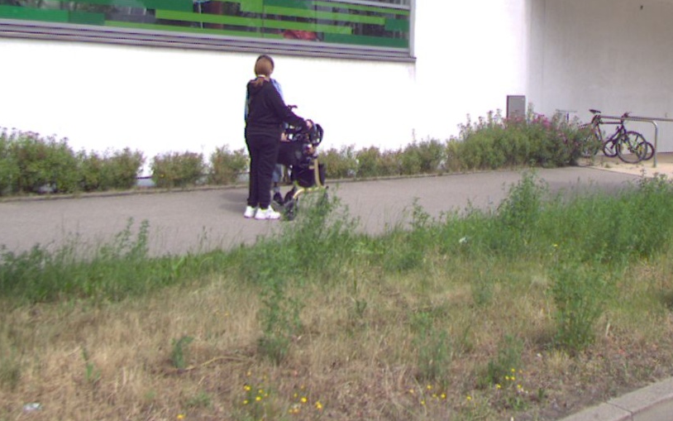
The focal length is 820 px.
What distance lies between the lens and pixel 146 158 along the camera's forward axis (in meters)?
10.2

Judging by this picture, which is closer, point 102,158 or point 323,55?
point 102,158

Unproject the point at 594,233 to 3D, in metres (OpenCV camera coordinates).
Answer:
(2.18, 0.19, 6.91)

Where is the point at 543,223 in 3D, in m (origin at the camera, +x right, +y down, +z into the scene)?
(2.04, 0.12, 8.05)

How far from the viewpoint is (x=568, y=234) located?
24.5 feet

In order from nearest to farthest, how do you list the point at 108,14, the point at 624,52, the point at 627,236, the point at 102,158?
the point at 627,236 → the point at 102,158 → the point at 108,14 → the point at 624,52

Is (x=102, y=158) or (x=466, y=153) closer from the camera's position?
(x=102, y=158)

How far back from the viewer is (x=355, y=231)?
298 inches

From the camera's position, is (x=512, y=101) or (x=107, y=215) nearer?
(x=107, y=215)

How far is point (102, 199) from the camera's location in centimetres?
924

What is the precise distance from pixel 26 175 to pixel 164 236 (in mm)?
2673

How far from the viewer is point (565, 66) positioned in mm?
17094

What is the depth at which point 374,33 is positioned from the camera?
15564 mm

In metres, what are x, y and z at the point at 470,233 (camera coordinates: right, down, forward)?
(1.18, 0.19, 7.21)

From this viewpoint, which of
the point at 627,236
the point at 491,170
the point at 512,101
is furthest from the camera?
the point at 512,101

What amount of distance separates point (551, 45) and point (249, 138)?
10.0 m

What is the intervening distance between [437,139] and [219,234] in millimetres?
8148

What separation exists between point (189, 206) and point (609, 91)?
1217 cm

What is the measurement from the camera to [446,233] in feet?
23.9

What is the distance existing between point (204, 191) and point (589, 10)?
10.9 m

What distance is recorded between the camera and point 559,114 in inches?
606

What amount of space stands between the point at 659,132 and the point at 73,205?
15.2 meters

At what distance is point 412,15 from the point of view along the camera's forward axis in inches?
569
